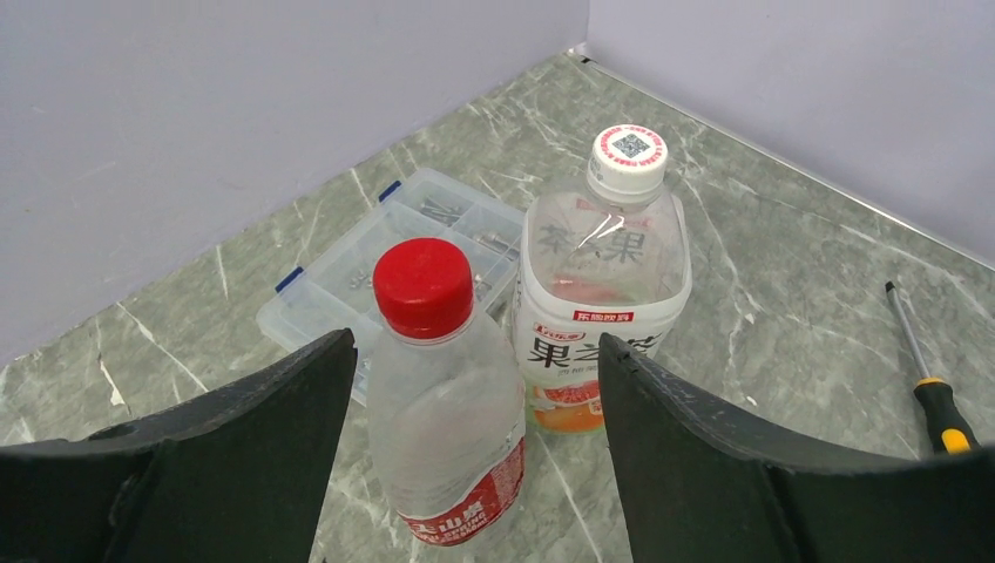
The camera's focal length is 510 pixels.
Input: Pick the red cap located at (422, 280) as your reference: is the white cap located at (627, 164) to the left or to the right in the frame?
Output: right
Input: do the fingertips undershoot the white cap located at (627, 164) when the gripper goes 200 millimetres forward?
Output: no
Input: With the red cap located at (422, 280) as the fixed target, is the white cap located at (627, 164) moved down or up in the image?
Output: down
